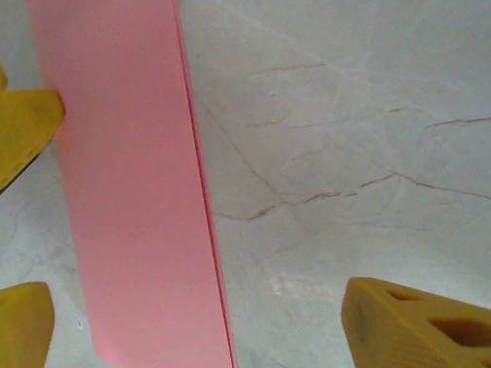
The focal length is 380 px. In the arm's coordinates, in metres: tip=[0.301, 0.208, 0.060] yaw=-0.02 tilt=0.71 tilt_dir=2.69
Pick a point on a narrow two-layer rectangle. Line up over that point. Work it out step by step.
Narrow two-layer rectangle: at (127, 185)
Going straight down, the gripper lands at: (282, 239)
Gap right in the image ≈ -0.077 m
Gap up in the image ≈ 0.007 m
Image right, in the arm's axes = (cos(yaw), sin(yaw)) = (cos(-0.02), sin(-0.02)) = (1.000, -0.020)
Image up, in the arm's axes = (-sin(yaw), cos(yaw)) = (0.020, 1.000)
Move = gap right · image right + gap up · image up = -0.077 · (1.000, -0.020) + 0.007 · (0.020, 1.000) = (-0.077, 0.009) m
New position = tip + move = (0.301, 0.208) + (-0.077, 0.009) = (0.224, 0.217) m
Distance to move = √((-0.077)² + 0.009²) = 0.078 m
Lined up before moving (within 0.02 m)? 0.078 ≥ 0.02, so no
